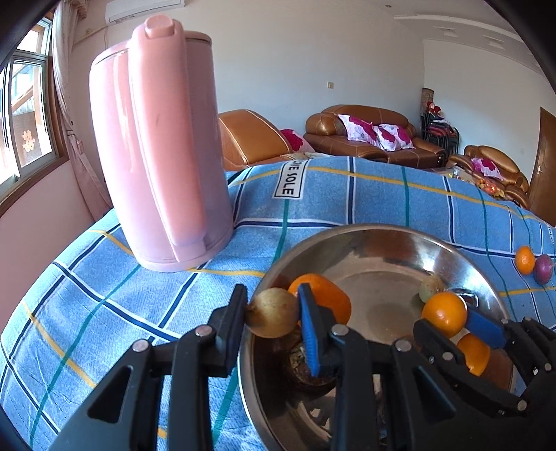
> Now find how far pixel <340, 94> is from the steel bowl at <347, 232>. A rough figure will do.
Approx. 287 cm
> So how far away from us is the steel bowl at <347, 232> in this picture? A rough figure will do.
Approx. 19 cm
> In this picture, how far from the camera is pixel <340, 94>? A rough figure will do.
Approx. 222 cm
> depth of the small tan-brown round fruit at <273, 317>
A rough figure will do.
Approx. 10 cm
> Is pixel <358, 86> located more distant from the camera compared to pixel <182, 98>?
Yes
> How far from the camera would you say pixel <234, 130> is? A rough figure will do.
Approx. 103 cm
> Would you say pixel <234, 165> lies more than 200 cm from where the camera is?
No
